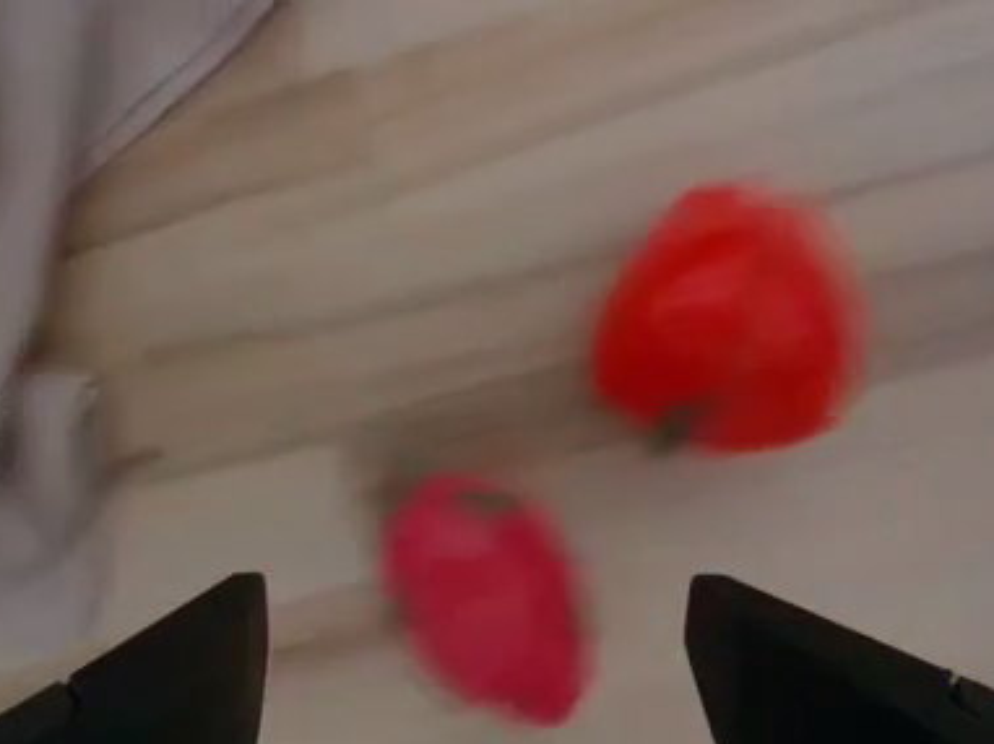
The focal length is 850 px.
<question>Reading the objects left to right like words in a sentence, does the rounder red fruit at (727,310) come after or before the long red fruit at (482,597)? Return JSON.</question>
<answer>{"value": "after"}</answer>
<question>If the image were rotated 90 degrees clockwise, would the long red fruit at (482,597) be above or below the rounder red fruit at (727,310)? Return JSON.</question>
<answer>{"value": "above"}</answer>
